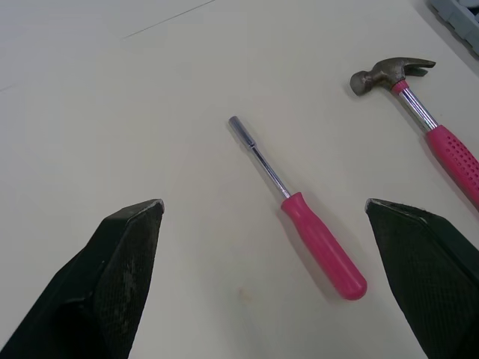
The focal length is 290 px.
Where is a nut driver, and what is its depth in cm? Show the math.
Pixel: (299, 213)
Edges: (231, 117), (359, 297)
Span in pixels = √((359 − 231)² + (297 − 117)²) = 221 px
Actual span ≈ 17.2 cm
Depth = focal length × actual span ÷ span in pixels = 290 × 17.2 ÷ 221 = 22.6 cm
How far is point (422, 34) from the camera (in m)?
0.290
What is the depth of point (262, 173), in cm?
24.7
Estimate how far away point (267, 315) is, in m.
0.211
